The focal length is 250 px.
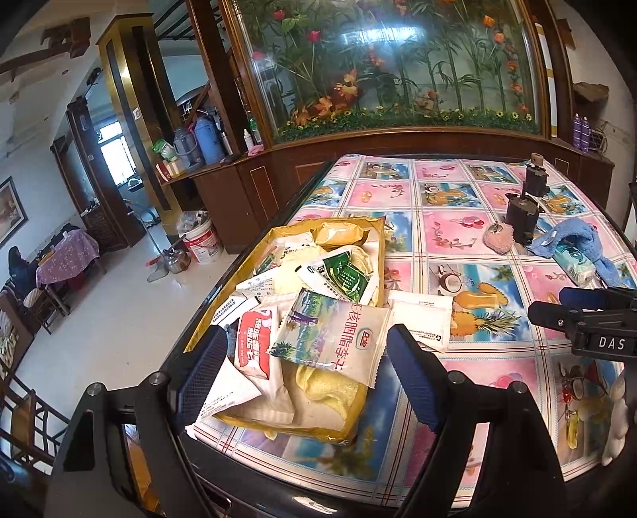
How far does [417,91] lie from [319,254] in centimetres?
136.9

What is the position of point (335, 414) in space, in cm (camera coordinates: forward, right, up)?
(18.3, 2.5, -13.3)

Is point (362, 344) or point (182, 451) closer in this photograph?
point (182, 451)

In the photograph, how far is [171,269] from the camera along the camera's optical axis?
6.599ft

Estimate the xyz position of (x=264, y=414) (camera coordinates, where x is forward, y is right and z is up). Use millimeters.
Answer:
(182, -37, -134)

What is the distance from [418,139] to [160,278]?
2.35 metres

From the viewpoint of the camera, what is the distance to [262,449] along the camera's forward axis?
0.17m

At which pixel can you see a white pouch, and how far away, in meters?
[422, 323], 0.227 meters

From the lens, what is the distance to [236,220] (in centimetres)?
174.9

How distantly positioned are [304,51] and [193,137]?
3.231 ft

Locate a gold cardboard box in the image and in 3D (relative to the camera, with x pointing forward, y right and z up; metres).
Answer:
(380, 265), at (0.259, 0.080, -0.005)

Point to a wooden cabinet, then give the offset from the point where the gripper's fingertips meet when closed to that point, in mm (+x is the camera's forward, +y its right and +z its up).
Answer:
(398,140), offset (1056, 516, 713)

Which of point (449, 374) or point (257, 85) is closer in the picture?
point (449, 374)

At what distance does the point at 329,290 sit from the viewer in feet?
0.80

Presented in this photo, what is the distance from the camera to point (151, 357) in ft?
4.26

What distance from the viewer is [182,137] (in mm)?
1472

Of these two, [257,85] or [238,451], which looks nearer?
[238,451]

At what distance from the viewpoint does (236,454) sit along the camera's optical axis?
0.17 m

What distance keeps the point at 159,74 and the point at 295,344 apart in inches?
100.61

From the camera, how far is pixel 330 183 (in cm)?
57.9

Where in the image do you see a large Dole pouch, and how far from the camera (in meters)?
(339, 335), 0.183 meters
